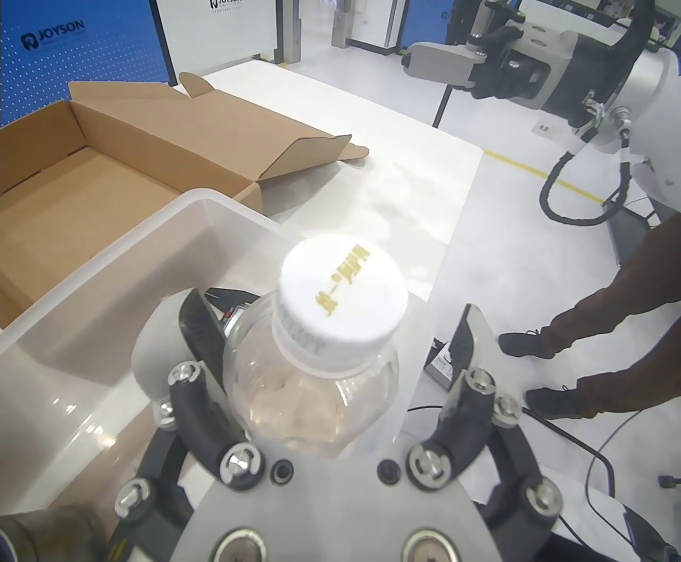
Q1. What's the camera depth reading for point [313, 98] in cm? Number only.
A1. 52.6

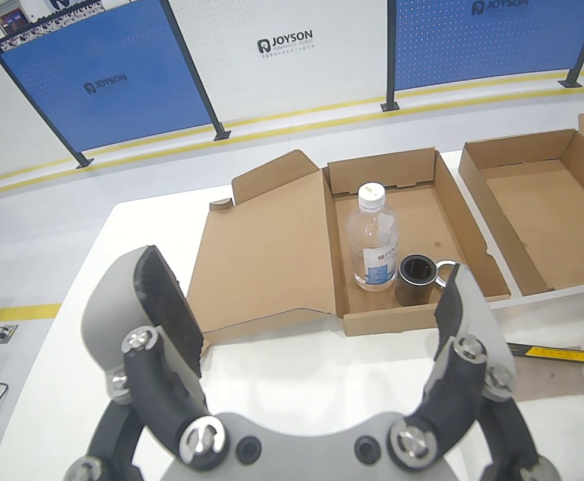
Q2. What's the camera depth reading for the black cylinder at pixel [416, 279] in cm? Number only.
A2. 37.2

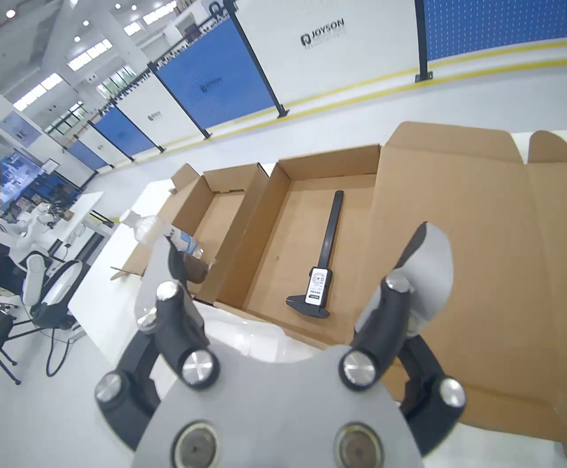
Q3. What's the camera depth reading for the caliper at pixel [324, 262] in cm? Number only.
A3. 34.9

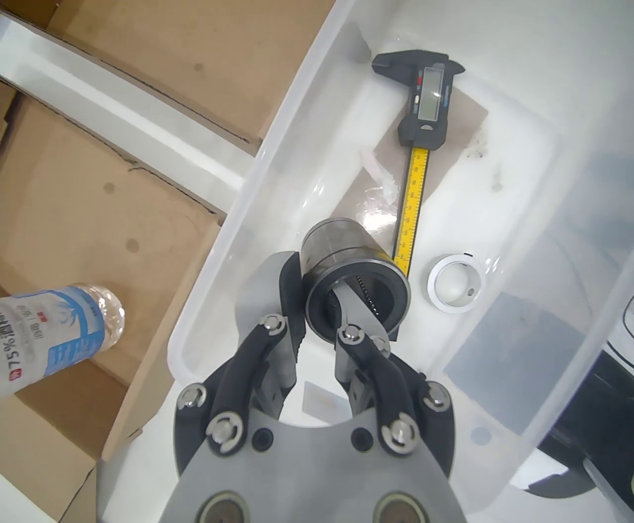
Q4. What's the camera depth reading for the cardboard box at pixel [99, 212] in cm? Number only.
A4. 21.2

